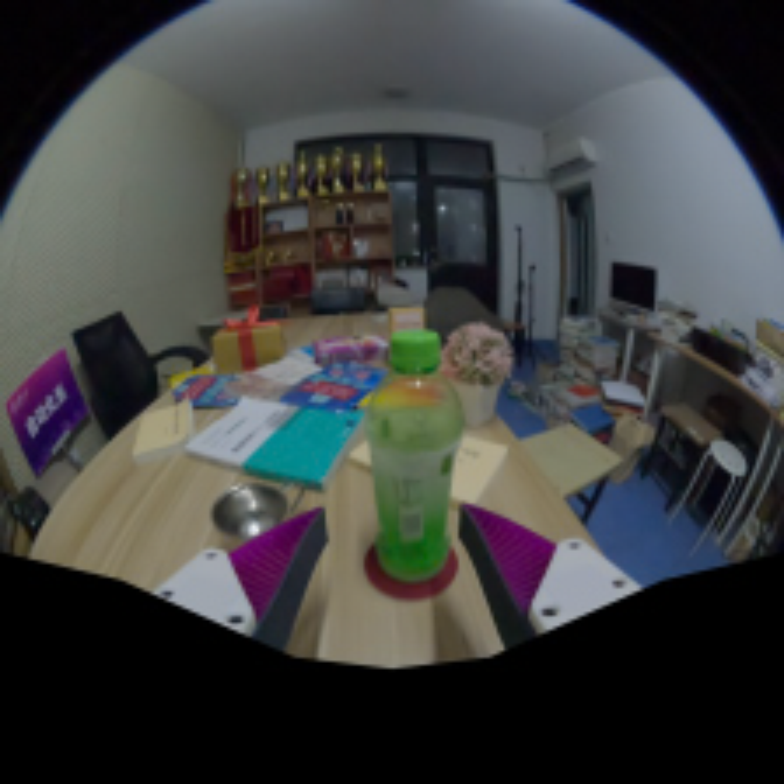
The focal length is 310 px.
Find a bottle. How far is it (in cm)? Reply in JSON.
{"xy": [414, 421], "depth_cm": 17.6}
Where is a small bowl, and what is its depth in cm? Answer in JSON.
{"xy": [243, 512], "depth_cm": 26.2}
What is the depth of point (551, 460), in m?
0.84
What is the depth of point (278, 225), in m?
2.72
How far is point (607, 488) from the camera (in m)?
1.26
